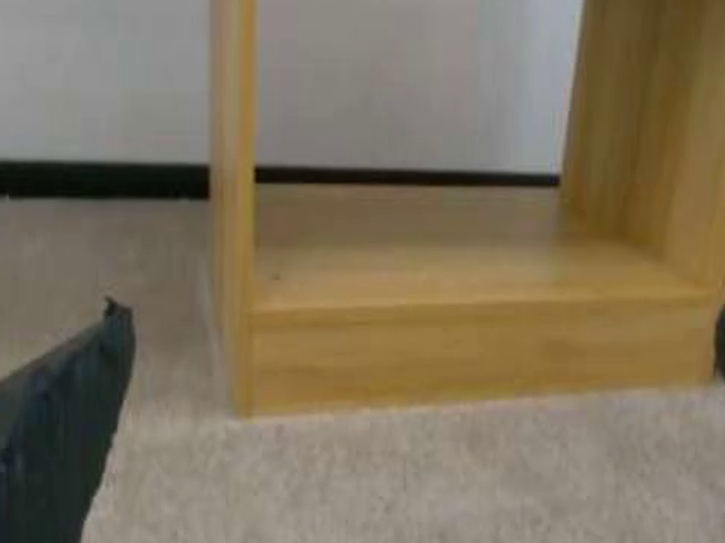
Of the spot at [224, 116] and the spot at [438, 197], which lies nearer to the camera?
The spot at [224, 116].
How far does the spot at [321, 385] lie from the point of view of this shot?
I'd say 78.1 centimeters.
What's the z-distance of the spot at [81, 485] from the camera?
10.3 centimeters, roughly.
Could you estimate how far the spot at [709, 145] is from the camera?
89.5 centimeters or so.
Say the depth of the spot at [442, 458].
73.2 centimeters, roughly.
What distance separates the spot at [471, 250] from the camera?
Close to 95.0 centimeters.
